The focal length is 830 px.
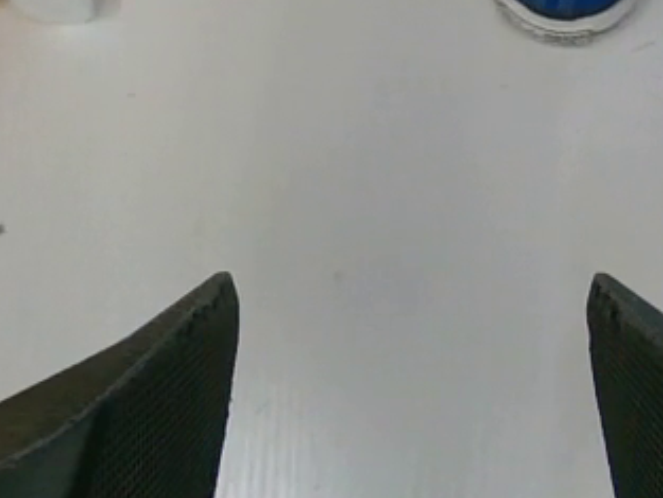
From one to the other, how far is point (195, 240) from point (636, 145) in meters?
0.188

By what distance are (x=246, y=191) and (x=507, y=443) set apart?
149 millimetres

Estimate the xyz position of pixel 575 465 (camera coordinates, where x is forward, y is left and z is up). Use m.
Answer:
(0.305, -0.090, -0.080)

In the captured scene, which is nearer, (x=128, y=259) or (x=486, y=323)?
(x=486, y=323)

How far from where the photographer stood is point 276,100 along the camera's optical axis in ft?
1.202

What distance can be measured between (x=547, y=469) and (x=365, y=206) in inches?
4.94

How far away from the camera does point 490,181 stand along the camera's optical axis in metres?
0.337

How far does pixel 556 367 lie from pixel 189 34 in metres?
0.220

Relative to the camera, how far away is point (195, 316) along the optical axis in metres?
0.127

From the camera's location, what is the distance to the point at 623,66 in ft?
1.099

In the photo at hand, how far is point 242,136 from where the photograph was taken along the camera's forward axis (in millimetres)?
366

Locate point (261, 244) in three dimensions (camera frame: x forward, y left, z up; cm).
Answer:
(35.2, 2.8, 0.2)

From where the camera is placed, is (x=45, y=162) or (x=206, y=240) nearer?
(x=206, y=240)

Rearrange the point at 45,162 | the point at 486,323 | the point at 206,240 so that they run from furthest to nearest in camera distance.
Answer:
the point at 45,162 → the point at 206,240 → the point at 486,323

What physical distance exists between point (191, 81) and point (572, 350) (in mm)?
204

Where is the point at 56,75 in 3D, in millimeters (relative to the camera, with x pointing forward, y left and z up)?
(394, 127, 81)

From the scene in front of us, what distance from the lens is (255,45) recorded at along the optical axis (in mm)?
375

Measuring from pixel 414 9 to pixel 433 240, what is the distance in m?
0.107

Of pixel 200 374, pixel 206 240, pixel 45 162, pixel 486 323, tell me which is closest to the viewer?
pixel 200 374

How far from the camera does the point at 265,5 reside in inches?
14.92

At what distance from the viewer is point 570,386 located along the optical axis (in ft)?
1.022

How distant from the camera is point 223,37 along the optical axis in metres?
0.380

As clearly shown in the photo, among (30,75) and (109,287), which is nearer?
(109,287)
